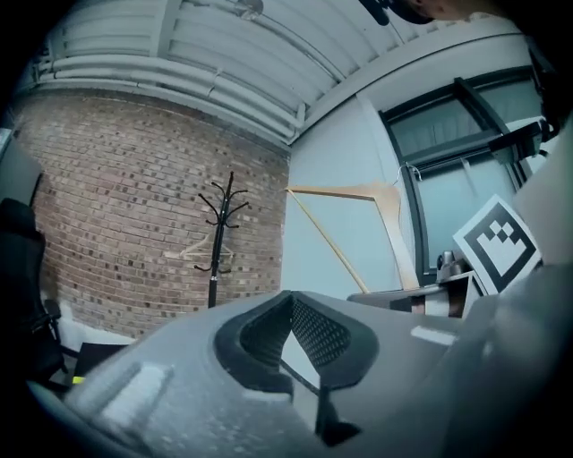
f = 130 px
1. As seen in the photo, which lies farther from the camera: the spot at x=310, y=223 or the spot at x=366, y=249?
The spot at x=310, y=223.
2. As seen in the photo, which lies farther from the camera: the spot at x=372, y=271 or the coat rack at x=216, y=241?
The coat rack at x=216, y=241.
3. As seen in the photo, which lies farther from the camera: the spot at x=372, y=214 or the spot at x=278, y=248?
The spot at x=278, y=248.
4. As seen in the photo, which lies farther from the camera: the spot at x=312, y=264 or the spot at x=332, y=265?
The spot at x=312, y=264.
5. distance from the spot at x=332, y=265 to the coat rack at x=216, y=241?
Around 82 centimeters.
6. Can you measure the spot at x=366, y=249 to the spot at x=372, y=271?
Around 14 centimeters.
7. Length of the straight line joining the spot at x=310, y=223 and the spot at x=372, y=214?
Around 52 centimeters.
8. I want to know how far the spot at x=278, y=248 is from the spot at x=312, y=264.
Around 44 centimeters.
